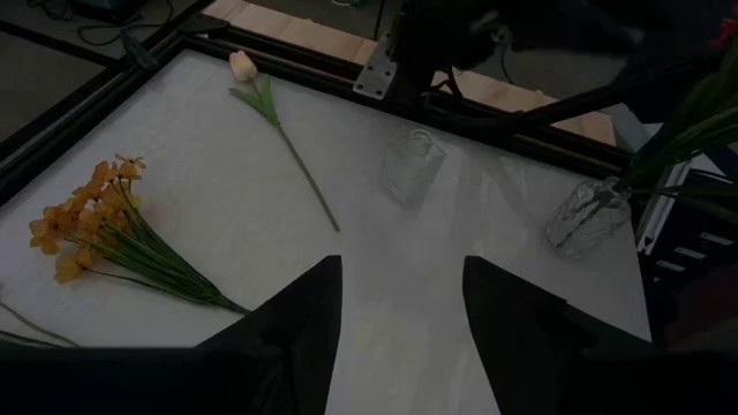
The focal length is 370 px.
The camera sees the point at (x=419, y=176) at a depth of 448 millimetres.
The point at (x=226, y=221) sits 426 millimetres from the camera.
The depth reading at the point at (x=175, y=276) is 363 millimetres.
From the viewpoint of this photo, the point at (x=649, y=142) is 364 millimetres away.
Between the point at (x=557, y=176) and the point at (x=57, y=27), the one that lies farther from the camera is the point at (x=57, y=27).
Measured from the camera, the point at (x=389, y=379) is 355 millimetres away.
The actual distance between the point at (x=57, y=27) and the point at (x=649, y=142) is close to 2584 millimetres.
